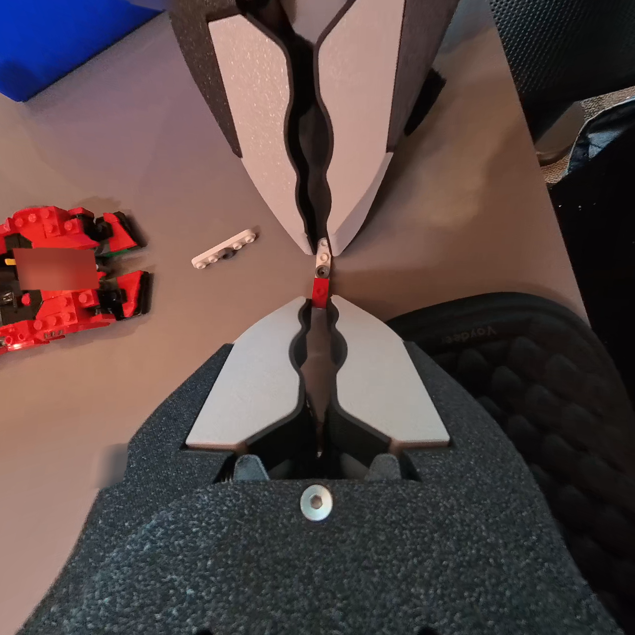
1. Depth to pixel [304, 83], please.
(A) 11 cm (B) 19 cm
A
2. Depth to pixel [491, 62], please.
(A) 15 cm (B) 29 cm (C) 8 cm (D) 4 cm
A
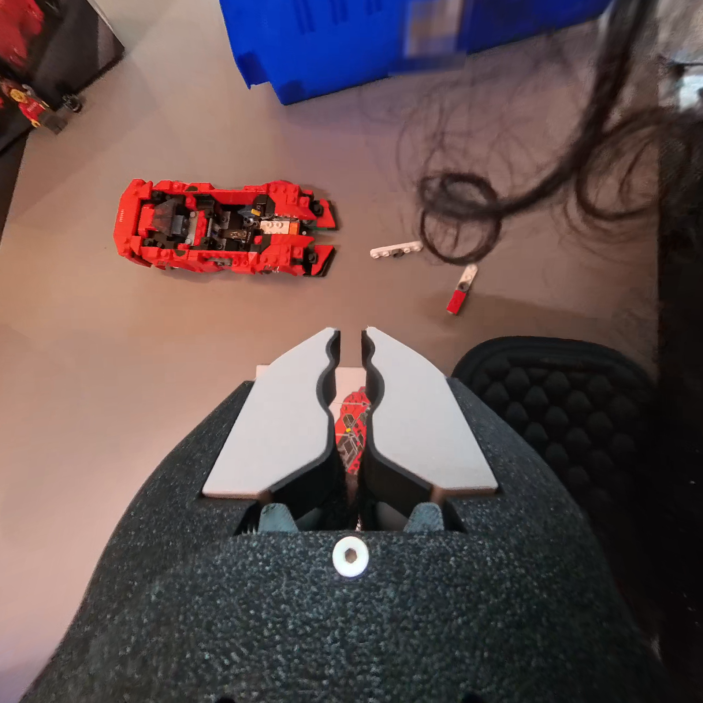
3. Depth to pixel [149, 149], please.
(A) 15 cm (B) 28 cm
B
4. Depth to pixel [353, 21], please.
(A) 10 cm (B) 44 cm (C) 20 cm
C
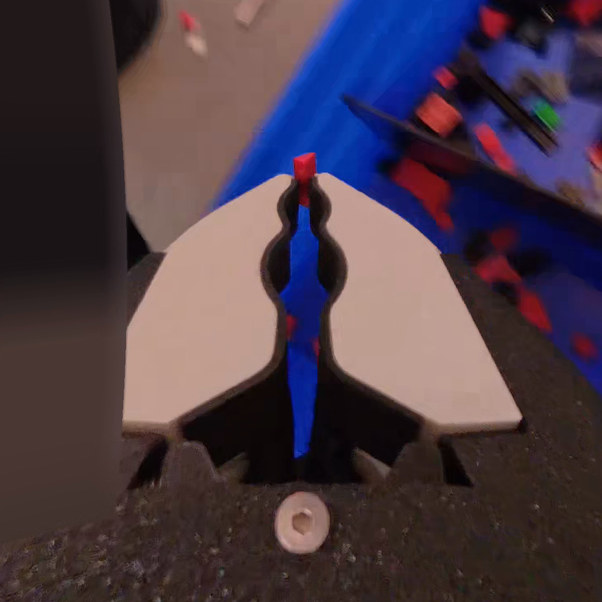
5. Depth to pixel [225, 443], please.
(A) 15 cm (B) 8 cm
B
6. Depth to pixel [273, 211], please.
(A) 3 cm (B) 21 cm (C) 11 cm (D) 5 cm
C
